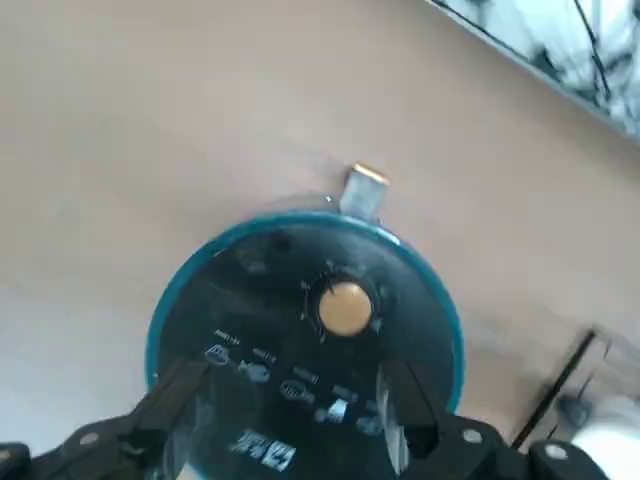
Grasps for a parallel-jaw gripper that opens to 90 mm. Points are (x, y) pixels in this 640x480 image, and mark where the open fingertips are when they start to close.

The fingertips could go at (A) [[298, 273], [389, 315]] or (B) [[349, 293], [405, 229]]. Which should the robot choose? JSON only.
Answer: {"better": "A", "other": "finger_hits_object"}

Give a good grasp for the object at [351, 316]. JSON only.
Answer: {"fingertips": [[297, 313], [389, 284]]}

